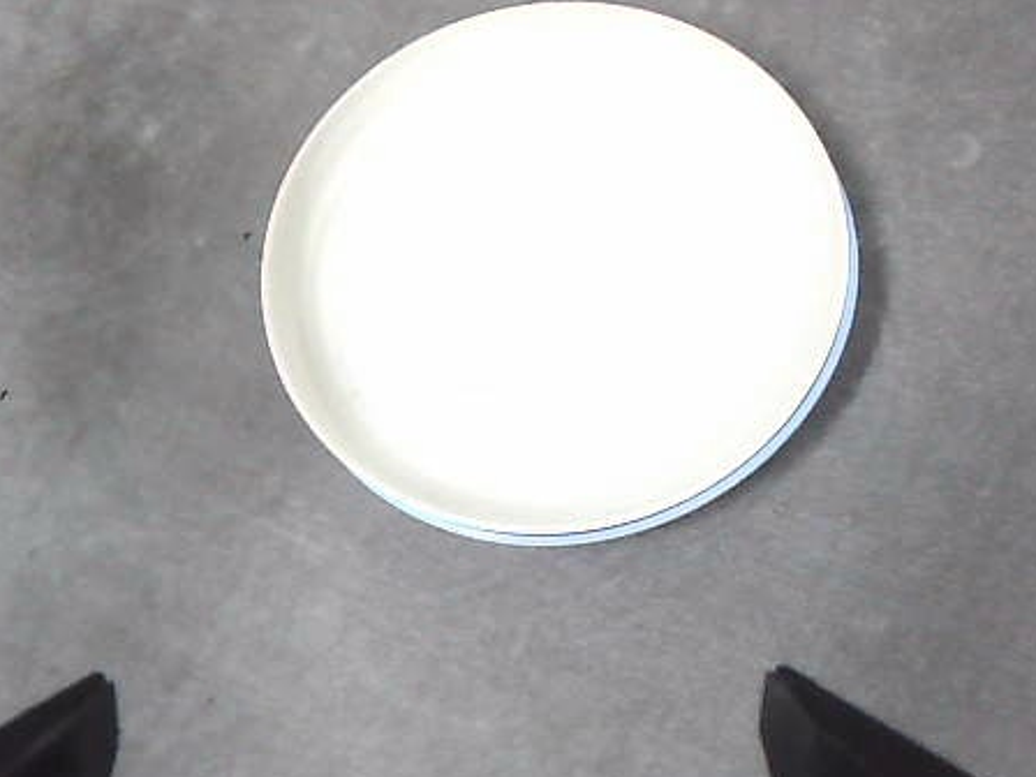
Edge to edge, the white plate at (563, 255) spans 20 cm.
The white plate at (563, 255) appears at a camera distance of 39 cm.
